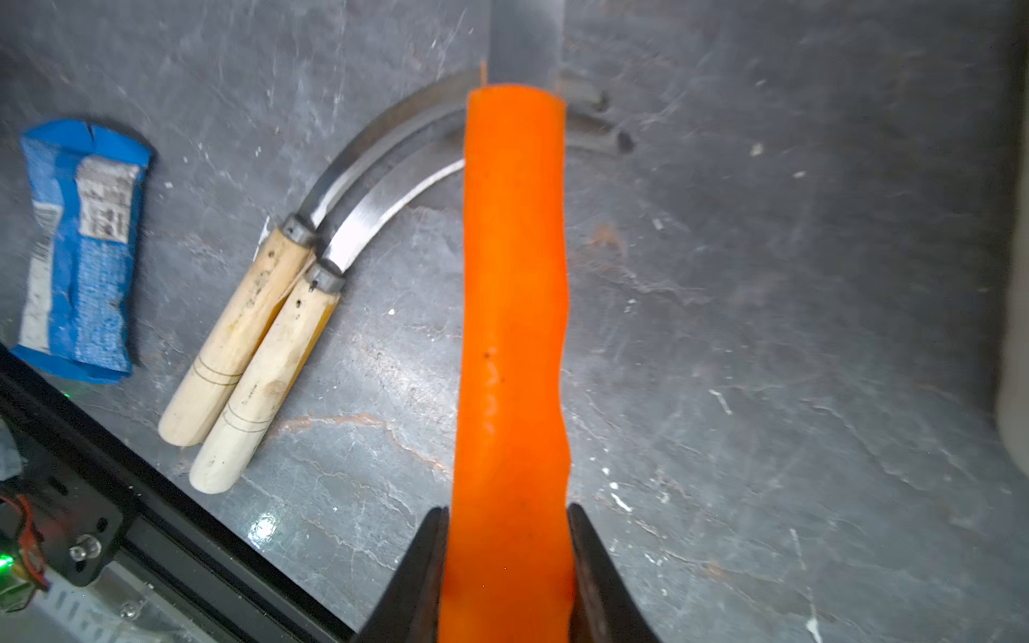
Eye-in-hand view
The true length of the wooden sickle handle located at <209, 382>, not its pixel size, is 12.4 centimeters.
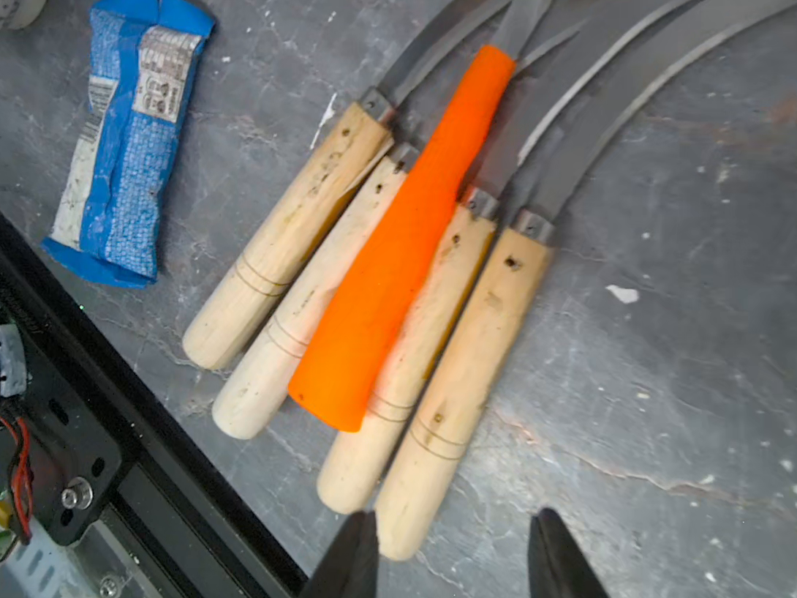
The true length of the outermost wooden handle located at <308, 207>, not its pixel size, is 12.4 centimeters.
